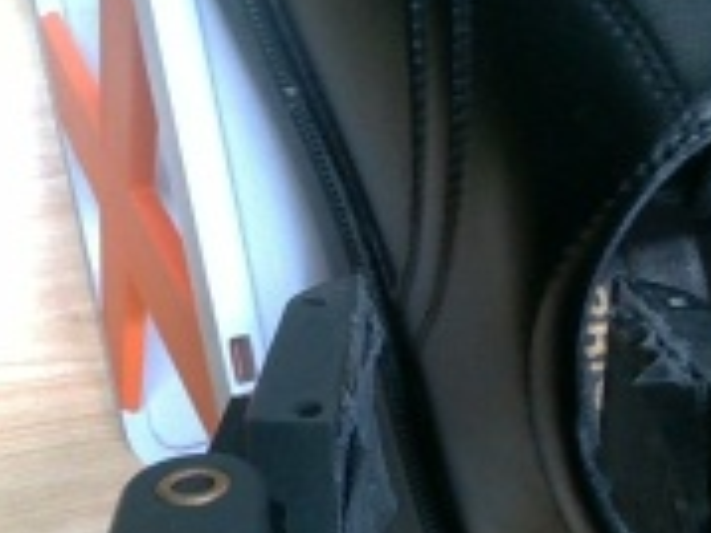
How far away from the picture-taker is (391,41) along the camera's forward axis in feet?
0.466

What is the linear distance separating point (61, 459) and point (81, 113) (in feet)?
0.425

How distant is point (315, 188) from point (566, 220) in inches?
2.90

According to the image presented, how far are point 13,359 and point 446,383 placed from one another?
0.223 metres

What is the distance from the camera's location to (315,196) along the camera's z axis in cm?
18.0

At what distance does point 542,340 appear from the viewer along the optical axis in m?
0.115

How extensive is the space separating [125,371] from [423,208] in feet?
0.606

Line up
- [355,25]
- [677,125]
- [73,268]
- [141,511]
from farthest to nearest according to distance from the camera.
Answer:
[73,268] → [355,25] → [677,125] → [141,511]

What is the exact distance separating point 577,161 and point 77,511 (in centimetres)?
27.1

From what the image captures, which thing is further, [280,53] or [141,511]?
[280,53]

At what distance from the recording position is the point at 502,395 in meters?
0.140

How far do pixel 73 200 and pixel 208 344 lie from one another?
16.9cm

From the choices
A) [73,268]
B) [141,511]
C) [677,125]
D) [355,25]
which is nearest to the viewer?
[141,511]

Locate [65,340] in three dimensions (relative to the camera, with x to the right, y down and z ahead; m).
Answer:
(-0.109, 0.028, 0.330)

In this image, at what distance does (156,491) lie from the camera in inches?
2.89

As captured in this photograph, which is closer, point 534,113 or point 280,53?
point 534,113

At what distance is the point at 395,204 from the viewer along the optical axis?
153mm

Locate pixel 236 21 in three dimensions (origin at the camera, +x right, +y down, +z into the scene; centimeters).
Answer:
(-2.3, -4.8, 17.6)

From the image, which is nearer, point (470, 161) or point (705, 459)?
point (705, 459)

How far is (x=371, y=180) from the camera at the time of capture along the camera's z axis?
0.158 meters

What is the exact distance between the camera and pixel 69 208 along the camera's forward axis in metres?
0.332

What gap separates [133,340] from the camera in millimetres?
288

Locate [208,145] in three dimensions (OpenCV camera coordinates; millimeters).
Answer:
(-29, -24, 178)
